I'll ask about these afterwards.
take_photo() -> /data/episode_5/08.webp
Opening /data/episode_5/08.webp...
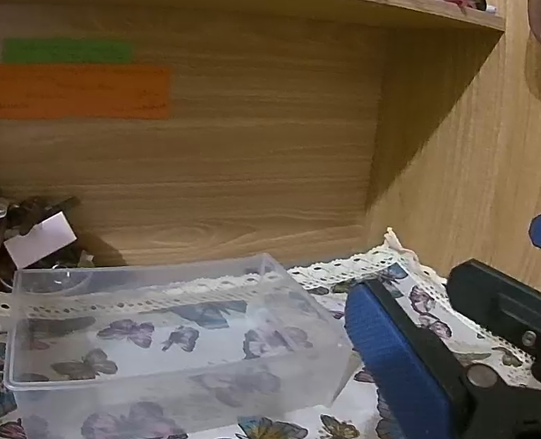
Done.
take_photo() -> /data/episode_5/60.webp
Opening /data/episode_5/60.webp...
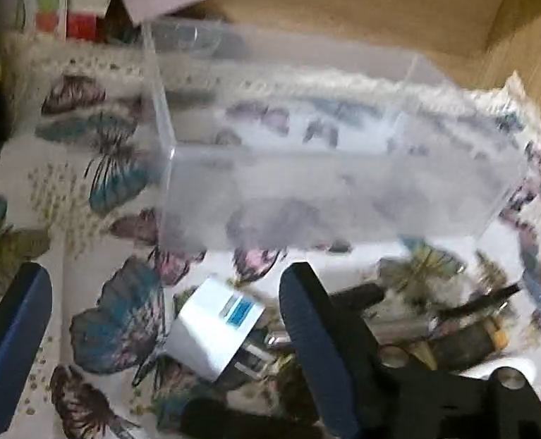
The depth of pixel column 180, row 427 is 17 centimetres.
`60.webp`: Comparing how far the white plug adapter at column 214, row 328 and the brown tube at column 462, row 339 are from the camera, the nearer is the white plug adapter.
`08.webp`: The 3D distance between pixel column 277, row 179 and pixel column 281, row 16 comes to 21 centimetres.
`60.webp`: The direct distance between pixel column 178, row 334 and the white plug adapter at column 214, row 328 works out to 2 centimetres.
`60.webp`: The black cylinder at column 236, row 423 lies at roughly 18 centimetres from the camera.
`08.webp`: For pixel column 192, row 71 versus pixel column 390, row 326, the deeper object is pixel column 192, row 71.
